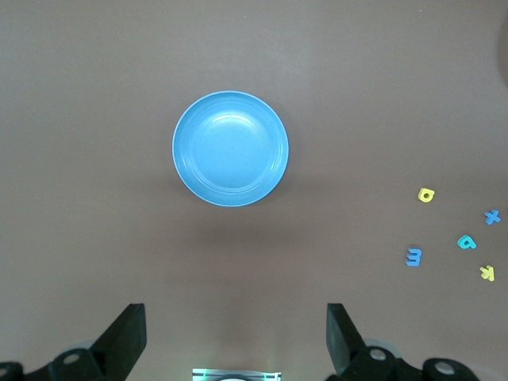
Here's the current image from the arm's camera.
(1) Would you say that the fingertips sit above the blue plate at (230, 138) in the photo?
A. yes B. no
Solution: B
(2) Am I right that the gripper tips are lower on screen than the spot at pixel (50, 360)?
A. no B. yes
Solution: A
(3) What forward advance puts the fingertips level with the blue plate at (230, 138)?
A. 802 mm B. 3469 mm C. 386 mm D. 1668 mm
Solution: C
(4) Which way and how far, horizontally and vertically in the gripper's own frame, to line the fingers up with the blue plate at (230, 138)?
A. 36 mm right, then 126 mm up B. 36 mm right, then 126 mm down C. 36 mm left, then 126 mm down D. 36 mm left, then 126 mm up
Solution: D
